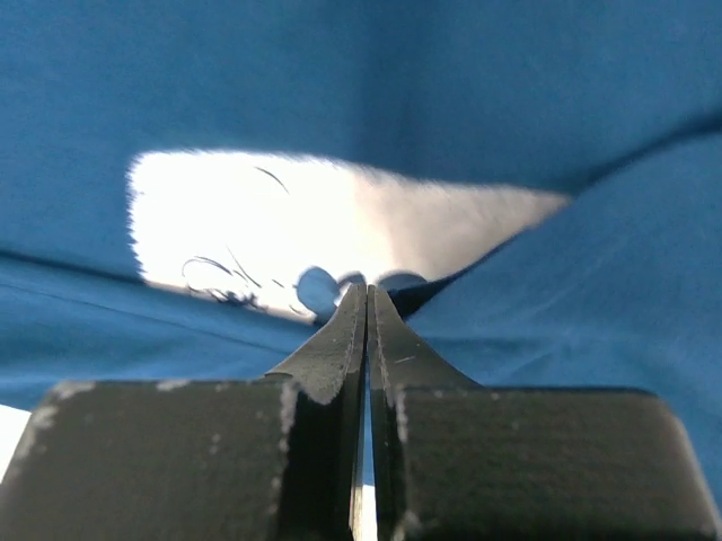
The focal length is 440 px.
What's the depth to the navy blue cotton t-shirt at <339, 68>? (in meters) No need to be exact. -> 0.17
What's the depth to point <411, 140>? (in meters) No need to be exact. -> 0.18
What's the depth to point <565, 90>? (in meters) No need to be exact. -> 0.16
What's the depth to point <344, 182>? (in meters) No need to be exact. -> 0.19
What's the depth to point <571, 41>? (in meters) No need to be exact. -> 0.15
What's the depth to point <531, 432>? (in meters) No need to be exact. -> 0.04
